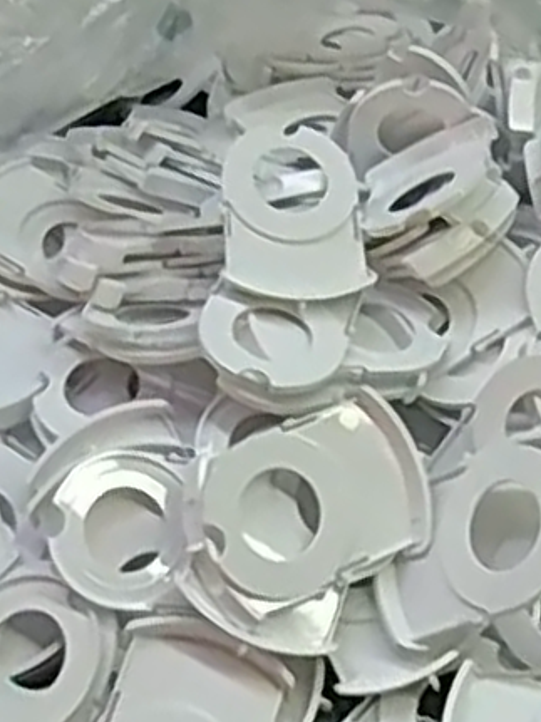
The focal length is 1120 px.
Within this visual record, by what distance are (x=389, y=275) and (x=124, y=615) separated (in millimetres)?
161

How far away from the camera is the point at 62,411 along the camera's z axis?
1.474 ft

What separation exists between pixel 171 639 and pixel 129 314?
0.123 meters

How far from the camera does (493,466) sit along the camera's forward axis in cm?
39.6

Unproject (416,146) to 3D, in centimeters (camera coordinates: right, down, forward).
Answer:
(6.3, -9.3, 47.9)

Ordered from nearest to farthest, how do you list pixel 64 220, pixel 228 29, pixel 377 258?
1. pixel 377 258
2. pixel 64 220
3. pixel 228 29

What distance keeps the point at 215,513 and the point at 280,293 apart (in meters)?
0.088

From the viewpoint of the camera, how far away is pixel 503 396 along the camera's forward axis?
410 millimetres

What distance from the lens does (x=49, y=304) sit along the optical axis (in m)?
0.486

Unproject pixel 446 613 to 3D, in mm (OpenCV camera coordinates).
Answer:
(58, 82, 384)

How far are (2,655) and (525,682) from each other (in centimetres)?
17.6

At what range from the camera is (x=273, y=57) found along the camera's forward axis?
22.92 inches

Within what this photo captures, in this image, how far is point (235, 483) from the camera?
1.270ft

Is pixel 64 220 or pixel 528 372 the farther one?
pixel 64 220

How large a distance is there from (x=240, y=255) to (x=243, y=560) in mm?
114

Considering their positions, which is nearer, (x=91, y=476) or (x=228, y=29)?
(x=91, y=476)

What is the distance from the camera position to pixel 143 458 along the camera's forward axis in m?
0.418

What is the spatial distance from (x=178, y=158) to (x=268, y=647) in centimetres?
22.1

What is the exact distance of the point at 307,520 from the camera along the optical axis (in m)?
0.402

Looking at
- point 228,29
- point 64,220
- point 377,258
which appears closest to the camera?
point 377,258

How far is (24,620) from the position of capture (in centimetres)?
40.6

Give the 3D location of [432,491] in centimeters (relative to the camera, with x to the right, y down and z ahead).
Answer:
(5.7, 4.5, 40.6)

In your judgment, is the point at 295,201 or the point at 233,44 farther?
the point at 233,44
